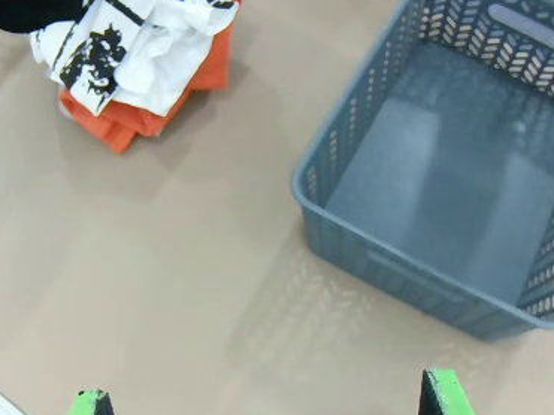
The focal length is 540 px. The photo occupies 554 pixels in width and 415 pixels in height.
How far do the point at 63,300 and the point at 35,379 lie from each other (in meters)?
0.08

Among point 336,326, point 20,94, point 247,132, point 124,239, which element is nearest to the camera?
point 336,326

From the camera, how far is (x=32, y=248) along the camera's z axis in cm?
50.9

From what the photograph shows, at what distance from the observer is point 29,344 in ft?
1.55

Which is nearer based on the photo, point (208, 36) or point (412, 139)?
point (208, 36)

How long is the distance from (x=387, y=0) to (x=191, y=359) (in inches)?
17.91

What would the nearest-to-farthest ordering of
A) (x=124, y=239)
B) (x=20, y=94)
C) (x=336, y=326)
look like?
(x=336, y=326) → (x=124, y=239) → (x=20, y=94)

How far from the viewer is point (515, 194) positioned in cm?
50.1

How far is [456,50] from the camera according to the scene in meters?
0.56

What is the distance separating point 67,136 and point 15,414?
0.34 metres

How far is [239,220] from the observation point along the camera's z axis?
507 millimetres

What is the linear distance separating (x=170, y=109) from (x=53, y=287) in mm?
205

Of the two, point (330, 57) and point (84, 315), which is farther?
point (330, 57)

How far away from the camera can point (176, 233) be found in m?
0.51

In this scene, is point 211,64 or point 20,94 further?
point 20,94

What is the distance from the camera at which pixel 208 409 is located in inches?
17.41

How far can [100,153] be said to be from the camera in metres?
0.55

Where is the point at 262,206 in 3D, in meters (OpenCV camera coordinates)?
(-0.014, -0.001, 0.512)

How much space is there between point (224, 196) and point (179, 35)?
15.8cm

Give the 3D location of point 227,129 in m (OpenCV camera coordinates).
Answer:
(-0.050, -0.080, 0.547)

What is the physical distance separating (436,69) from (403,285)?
0.859ft

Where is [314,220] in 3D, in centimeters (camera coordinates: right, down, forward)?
(2.8, 0.9, 40.1)

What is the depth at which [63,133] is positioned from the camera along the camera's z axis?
55.9 centimetres
